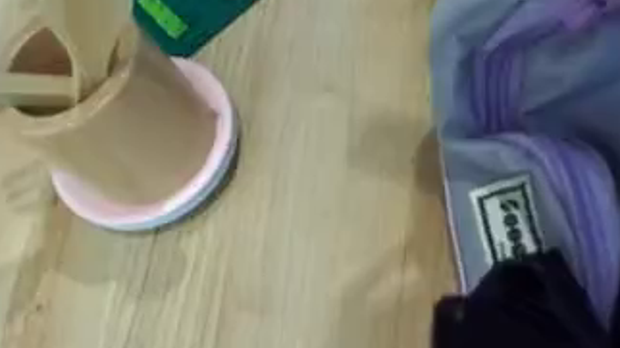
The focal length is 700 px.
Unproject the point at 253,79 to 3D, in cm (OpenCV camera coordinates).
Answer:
(-2.4, -4.2, 32.6)

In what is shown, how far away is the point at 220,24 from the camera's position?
34.1cm

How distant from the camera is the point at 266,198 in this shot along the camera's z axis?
297mm

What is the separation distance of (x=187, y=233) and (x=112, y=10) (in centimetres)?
10.7

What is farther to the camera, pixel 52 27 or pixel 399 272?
pixel 399 272

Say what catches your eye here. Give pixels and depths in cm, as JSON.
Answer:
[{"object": "cup", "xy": [114, 102], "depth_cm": 25.0}]

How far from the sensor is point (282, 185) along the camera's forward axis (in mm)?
298

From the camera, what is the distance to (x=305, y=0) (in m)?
0.34

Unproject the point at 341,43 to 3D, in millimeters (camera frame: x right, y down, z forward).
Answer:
(15, -59, 322)

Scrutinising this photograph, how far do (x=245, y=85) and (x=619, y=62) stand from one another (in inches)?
7.17

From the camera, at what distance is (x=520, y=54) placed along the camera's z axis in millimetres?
194

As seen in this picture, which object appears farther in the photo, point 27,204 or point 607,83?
point 27,204

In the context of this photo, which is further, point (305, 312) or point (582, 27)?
point (305, 312)

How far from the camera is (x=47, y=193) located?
328 millimetres

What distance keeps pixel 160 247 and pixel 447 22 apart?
157 millimetres

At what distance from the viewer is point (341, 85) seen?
1.024 feet

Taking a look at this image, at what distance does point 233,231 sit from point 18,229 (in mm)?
98

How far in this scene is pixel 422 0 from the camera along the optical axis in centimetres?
32.1
